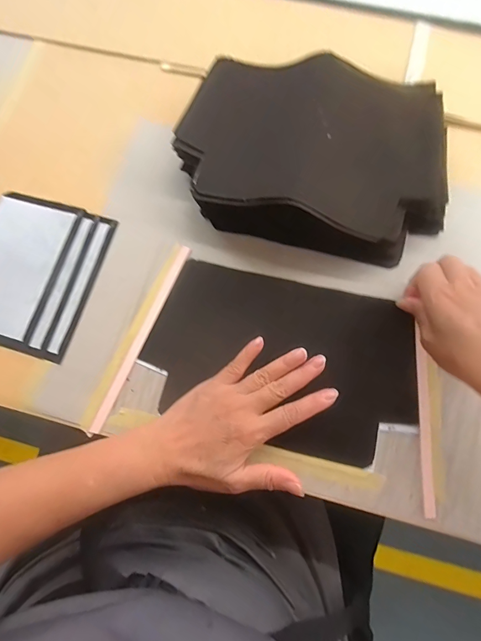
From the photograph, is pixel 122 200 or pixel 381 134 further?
pixel 122 200

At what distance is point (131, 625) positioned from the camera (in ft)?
0.756

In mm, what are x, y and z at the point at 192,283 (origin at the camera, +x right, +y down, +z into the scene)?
(-62, -48, 458)

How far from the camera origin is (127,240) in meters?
0.414

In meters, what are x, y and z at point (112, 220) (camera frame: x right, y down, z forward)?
(-0.149, -0.116, 0.417)

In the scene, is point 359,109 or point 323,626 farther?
point 359,109

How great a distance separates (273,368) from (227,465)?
0.096m

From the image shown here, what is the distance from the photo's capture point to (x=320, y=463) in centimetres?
34.6

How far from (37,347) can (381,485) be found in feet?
1.217

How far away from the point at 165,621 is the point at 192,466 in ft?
0.335

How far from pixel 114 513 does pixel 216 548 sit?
0.367 ft

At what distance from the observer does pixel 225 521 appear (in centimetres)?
39.1

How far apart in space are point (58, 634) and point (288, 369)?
247 mm

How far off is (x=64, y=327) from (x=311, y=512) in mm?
365

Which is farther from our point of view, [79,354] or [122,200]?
[122,200]

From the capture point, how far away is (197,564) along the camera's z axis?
33.8 centimetres

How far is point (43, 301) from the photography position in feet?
1.284

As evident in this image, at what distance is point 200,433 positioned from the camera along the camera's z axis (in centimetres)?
32.0

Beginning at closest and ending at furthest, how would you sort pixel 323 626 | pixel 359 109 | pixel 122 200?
pixel 323 626
pixel 359 109
pixel 122 200

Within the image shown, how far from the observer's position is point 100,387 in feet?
1.214

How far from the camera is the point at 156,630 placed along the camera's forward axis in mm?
232

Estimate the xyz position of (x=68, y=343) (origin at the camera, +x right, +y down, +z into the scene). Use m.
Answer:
(-0.183, 0.025, 0.383)

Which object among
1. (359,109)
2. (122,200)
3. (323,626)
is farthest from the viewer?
(122,200)
